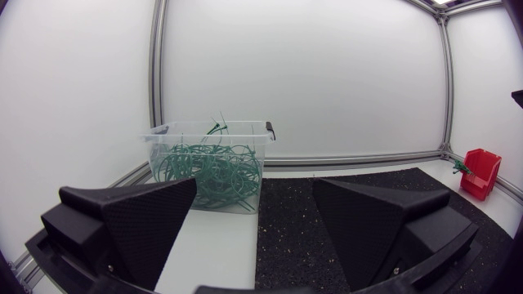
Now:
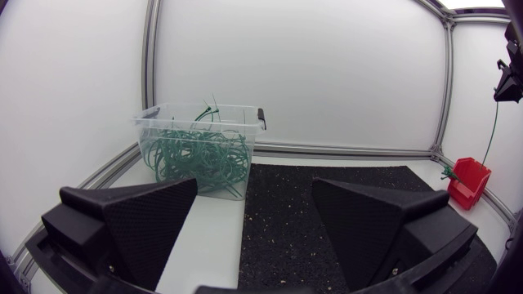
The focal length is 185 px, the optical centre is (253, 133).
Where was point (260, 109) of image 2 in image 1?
[268, 122]
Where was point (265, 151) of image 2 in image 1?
[276, 166]
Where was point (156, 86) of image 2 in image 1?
[164, 106]
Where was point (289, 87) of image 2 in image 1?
[295, 100]
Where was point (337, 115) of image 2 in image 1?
[344, 124]
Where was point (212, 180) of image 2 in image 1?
[223, 194]
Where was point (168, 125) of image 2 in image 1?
[178, 140]
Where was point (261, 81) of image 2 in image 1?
[267, 96]
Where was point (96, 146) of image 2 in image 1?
[105, 164]
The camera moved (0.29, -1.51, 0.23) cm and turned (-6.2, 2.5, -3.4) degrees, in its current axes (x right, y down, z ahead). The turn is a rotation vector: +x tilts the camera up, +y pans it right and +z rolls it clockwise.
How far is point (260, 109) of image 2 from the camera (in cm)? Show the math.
Match in image 1: (268, 122)
Lens distortion: small
Corrected for the turn = (268, 122) rotated by (6.2, -2.5, 3.4) degrees = (261, 102)
Parallax in y = 102 - 109 = -7 px, too small to triangulate
Depth ≈ 42.3 cm
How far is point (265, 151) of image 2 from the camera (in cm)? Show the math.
Match in image 1: (276, 166)
Lens distortion: small
Corrected for the turn = (276, 166) rotated by (6.2, -2.5, 3.4) degrees = (266, 147)
Parallax in y = 147 - 151 = -4 px, too small to triangulate
Depth ≈ 61.4 cm
